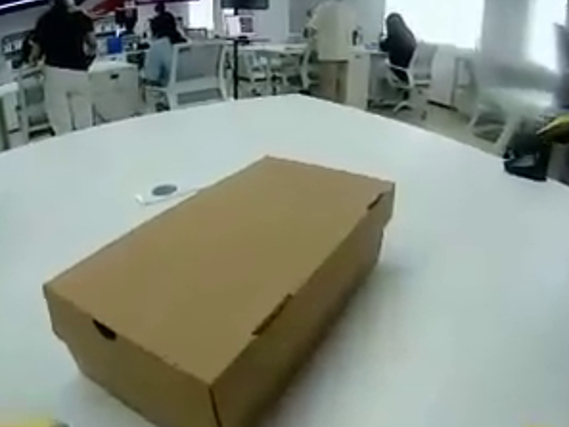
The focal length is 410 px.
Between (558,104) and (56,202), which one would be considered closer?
(56,202)

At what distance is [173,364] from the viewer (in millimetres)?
185

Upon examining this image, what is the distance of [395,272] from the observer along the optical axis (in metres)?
0.419

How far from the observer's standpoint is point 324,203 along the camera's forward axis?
35.4 centimetres

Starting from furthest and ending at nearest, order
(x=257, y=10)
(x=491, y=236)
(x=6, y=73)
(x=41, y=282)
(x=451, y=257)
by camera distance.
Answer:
(x=6, y=73) > (x=257, y=10) > (x=491, y=236) > (x=451, y=257) > (x=41, y=282)

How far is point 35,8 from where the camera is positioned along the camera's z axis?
16.439 feet

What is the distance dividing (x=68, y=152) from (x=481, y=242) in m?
0.845

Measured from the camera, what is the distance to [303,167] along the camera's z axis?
1.440 feet

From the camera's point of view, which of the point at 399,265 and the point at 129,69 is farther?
the point at 129,69

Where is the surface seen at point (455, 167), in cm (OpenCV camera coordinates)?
(33.0, -9.3, 73.3)

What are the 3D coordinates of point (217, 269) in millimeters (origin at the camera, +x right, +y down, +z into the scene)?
(-44, 37, 263)

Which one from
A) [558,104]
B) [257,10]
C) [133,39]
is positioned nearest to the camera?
[558,104]

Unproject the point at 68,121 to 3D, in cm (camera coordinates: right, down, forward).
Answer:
(-150.6, -66.6, 248.3)

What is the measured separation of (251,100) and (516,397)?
1.137 m

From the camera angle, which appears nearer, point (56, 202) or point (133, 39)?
point (56, 202)

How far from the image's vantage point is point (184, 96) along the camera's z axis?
275.2 cm

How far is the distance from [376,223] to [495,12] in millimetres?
4859

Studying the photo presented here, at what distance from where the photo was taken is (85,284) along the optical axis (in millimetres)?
243

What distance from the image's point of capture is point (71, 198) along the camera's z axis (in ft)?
1.962

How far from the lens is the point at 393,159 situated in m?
0.752

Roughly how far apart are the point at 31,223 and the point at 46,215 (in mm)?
29

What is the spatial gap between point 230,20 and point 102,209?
350.2cm

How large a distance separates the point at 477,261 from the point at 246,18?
379.3 centimetres
